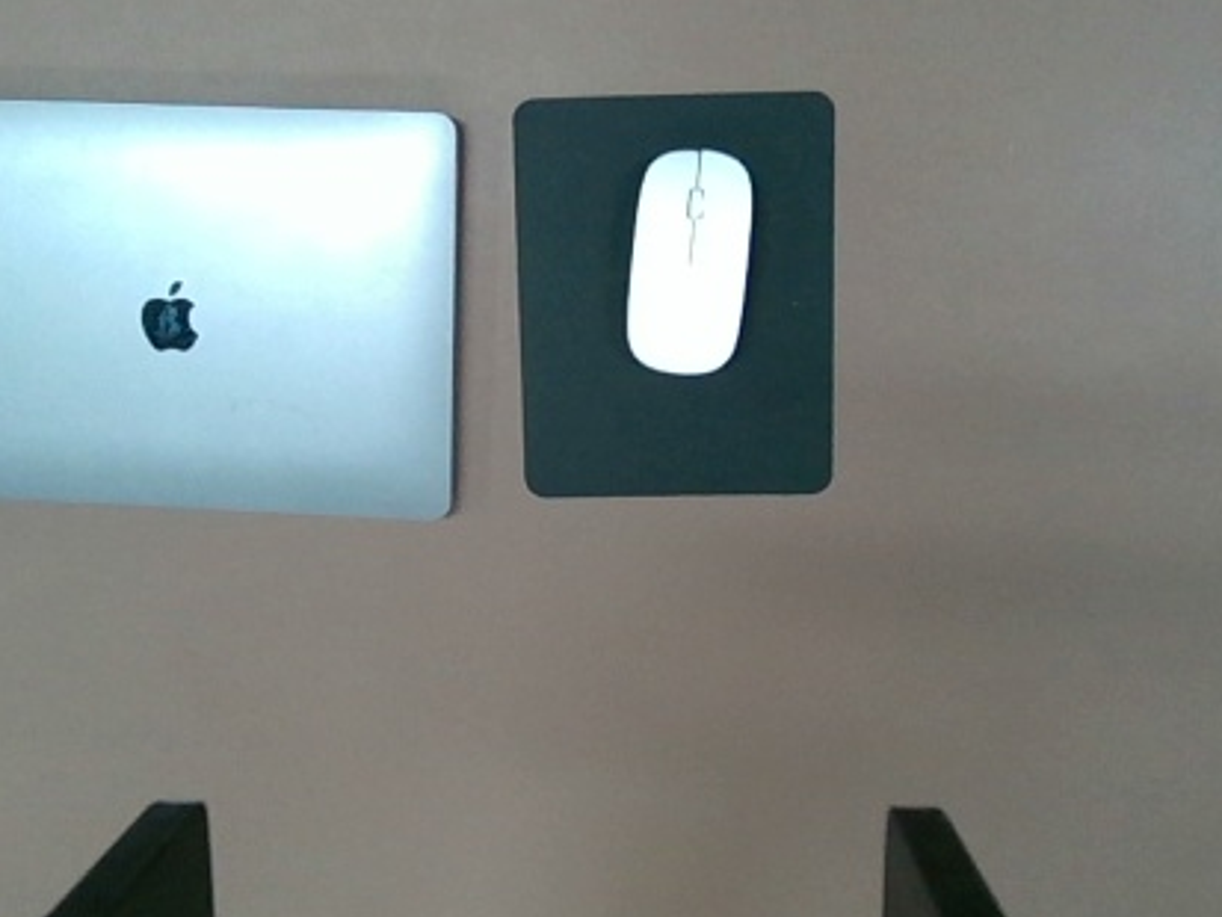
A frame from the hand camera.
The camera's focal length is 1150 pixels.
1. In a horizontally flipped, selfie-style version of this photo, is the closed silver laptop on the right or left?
right
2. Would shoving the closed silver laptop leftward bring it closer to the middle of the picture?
no
